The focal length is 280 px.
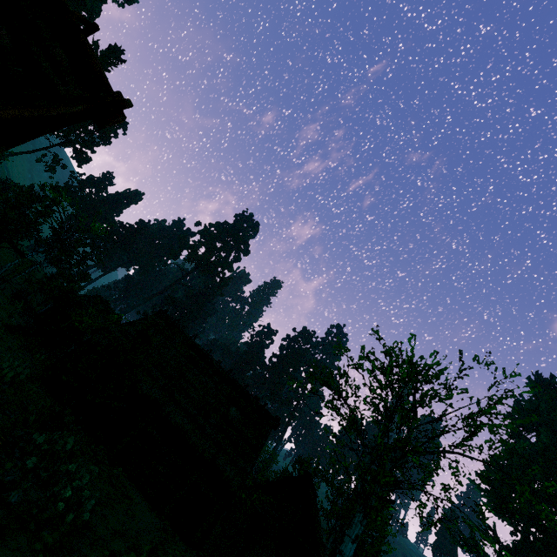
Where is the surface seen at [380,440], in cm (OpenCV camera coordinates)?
(538, 855, 1466)

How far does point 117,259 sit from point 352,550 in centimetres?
7963

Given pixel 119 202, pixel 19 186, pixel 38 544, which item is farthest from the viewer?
pixel 119 202

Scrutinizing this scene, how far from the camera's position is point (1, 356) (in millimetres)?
14453

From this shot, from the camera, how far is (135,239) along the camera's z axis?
228ft

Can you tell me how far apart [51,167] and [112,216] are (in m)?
19.9

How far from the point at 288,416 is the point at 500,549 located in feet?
169

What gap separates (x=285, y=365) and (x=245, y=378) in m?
11.5

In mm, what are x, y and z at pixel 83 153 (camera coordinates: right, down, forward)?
(-42474, -27271, 60812)

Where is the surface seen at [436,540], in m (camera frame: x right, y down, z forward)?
(44.31, 73.36, 78.12)

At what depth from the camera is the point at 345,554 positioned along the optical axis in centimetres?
1296

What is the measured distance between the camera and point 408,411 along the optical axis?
733 inches

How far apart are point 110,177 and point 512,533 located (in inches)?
4428

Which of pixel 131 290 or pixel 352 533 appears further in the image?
pixel 131 290

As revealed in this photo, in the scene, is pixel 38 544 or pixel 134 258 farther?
pixel 134 258

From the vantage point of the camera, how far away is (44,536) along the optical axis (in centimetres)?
791

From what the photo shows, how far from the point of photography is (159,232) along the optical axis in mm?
78875

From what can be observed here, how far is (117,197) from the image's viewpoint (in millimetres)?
73625

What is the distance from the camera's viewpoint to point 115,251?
222ft

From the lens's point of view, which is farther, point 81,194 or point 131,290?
point 131,290

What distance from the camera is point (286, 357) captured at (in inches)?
3000

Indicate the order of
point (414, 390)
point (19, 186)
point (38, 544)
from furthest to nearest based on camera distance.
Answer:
point (19, 186)
point (414, 390)
point (38, 544)

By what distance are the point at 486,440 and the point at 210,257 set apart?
210 ft
